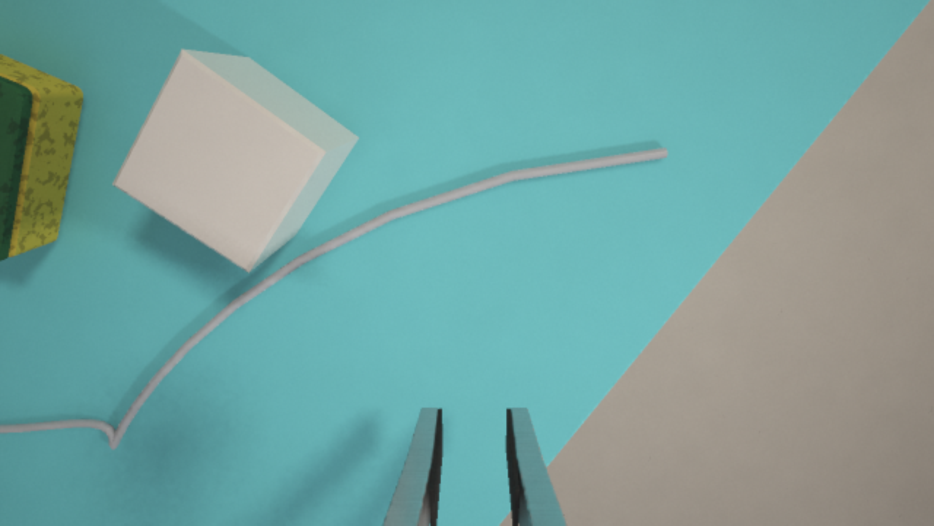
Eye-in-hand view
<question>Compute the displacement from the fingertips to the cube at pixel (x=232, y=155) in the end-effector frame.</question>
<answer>0.073 m left; 0.092 m up; 0.007 m forward.</answer>
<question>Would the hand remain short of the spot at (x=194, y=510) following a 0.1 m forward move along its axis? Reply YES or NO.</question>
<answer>NO.</answer>
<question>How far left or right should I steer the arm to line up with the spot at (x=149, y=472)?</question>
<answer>0.158 m left.</answer>
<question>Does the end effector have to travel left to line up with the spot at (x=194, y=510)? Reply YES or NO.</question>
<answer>YES.</answer>
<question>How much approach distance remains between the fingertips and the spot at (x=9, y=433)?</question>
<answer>0.056 m.</answer>
